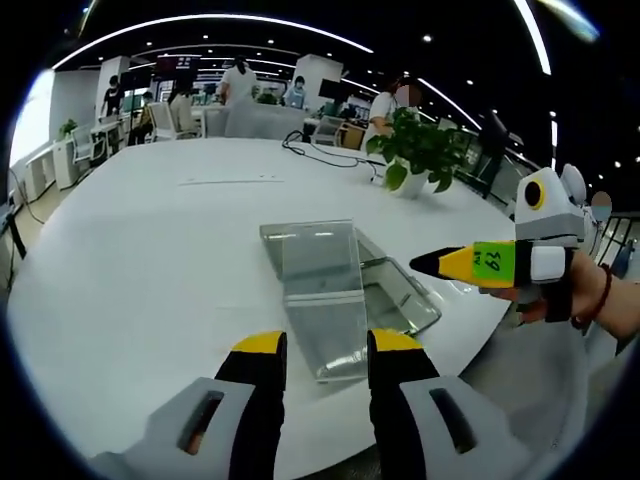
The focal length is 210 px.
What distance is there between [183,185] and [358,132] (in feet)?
14.65

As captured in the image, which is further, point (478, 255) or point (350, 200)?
point (350, 200)

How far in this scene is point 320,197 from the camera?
520 mm

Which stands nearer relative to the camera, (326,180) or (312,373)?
(312,373)

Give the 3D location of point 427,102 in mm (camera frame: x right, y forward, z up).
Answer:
(2734, 4287, 3651)

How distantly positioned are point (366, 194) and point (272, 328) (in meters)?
0.51

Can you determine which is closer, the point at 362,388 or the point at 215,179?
the point at 362,388

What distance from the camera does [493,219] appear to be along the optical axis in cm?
96.5

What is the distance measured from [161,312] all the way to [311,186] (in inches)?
18.79

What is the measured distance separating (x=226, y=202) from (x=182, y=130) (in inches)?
69.54

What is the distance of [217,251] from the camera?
0.933 ft

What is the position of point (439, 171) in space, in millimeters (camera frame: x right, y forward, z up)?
(374, 593, 221)

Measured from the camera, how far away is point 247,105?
3.012ft

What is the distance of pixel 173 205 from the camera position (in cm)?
34.7

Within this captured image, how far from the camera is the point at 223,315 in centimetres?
20.7

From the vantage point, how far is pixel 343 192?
1.925 ft

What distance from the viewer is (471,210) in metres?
0.91

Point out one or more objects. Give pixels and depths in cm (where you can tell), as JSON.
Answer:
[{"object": "box", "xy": [400, 294], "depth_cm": 27.5}, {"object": "divider", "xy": [320, 301]}]
